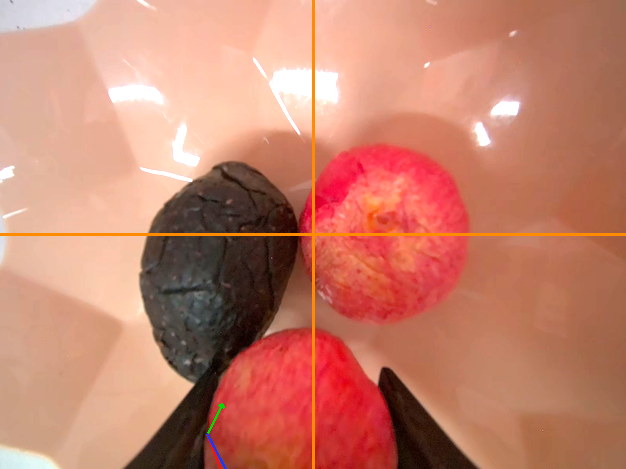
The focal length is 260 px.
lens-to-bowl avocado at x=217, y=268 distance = 8.2 cm
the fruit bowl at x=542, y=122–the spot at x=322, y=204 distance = 7.2 cm
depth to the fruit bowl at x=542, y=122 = 8.7 cm
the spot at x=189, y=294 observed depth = 8.2 cm
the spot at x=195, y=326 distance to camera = 8.3 cm
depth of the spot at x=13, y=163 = 9.5 cm
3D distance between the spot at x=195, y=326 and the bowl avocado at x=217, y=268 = 1.9 cm
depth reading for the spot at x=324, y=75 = 10.2 cm
